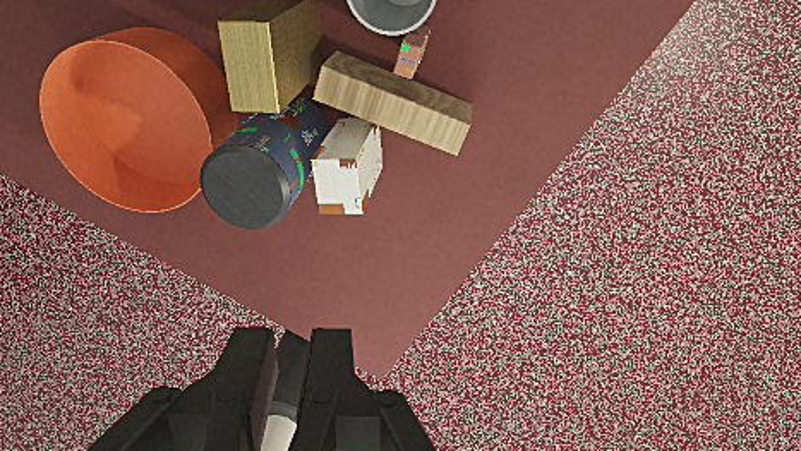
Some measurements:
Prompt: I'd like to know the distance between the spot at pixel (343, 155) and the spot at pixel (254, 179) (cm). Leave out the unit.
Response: 6.7

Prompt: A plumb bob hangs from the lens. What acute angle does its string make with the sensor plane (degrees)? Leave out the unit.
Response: 60

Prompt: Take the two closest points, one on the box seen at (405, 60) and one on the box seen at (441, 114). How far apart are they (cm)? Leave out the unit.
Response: 2.1

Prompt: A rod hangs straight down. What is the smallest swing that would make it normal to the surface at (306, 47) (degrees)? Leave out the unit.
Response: 90

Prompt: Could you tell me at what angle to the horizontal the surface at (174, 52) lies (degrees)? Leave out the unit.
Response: 88

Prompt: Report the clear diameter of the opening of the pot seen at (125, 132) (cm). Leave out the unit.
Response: 14.0

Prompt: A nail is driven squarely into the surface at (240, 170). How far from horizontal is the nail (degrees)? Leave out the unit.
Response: 90

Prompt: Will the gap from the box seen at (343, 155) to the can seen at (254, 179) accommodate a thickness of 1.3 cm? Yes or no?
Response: No.

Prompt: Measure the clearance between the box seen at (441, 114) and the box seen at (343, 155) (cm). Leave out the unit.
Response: 1.3

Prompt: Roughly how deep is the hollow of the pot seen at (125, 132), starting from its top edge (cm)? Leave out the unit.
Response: 5.3

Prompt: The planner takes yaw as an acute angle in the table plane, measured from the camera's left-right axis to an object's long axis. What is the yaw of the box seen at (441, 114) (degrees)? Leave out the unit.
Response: 19

